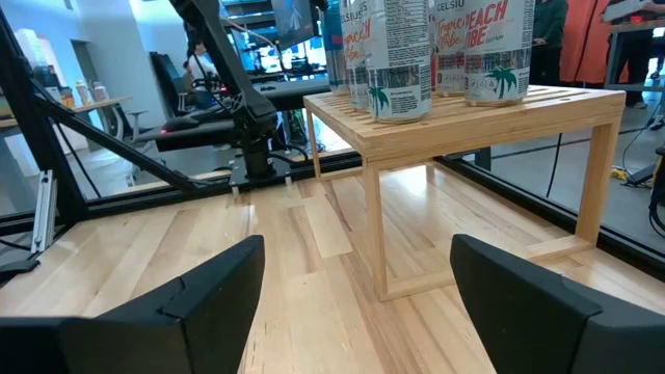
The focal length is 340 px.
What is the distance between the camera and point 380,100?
29.8 cm

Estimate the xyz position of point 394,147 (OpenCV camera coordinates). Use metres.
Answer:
(0.054, -0.035, 0.278)

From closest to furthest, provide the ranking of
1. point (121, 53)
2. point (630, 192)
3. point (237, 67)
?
point (237, 67) → point (630, 192) → point (121, 53)

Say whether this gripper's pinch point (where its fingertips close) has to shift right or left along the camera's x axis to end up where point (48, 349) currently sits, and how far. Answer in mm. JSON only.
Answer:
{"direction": "left", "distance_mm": 41}

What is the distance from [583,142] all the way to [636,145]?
388 millimetres

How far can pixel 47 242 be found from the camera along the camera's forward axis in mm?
561

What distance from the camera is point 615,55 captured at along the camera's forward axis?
3314 mm

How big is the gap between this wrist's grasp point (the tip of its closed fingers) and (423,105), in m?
0.22

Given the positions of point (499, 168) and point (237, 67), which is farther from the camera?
point (499, 168)

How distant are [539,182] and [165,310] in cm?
298.4

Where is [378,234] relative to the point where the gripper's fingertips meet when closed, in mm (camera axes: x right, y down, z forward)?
(36, 23, 202)

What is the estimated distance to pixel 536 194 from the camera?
467 mm

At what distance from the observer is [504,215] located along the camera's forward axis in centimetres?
45.7

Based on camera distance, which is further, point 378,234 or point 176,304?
point 378,234

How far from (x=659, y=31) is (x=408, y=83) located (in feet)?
14.02

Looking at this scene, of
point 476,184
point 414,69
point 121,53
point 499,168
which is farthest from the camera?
point 121,53

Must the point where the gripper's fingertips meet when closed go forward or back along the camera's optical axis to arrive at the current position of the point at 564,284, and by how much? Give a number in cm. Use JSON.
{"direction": "back", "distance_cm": 3.9}

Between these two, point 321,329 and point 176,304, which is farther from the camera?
point 321,329

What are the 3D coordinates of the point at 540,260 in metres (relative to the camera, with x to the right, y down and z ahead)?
(0.227, 0.076, 0.356)

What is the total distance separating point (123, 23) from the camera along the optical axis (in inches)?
160.91

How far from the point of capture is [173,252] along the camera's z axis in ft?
1.60

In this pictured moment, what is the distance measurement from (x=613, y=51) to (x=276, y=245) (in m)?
4.32

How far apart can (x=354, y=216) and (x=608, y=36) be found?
14.082 ft

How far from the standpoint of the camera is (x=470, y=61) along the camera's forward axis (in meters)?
0.31

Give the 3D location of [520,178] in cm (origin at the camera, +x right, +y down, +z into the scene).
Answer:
(152.5, -8.5, 265.9)

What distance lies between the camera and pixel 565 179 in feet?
8.37

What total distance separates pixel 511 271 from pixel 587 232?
1.238 ft
